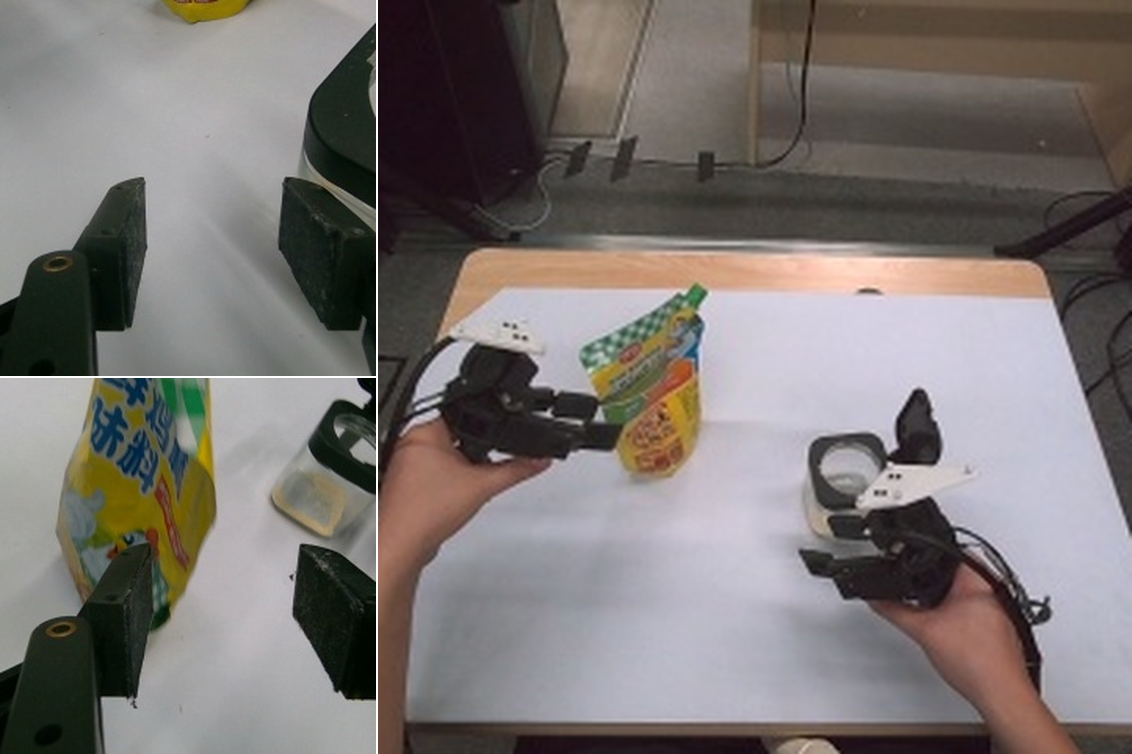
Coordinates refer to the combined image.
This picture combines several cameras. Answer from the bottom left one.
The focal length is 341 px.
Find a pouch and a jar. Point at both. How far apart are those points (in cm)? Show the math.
Pouch: pixel (132, 496), depth ≈ 15.2 cm
Jar: pixel (337, 472), depth ≈ 25.6 cm
Gap in the image plane ≈ 14.3 cm
Depth gap = 25.6 - 15.2 = 10.4 cm
Total distance = √(gap in the image plane² + depth gap²) = √(14.3² + 10.4²) = 17.7 cm
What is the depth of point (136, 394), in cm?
13.4
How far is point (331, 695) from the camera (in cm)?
24.8
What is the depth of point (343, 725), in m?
0.24
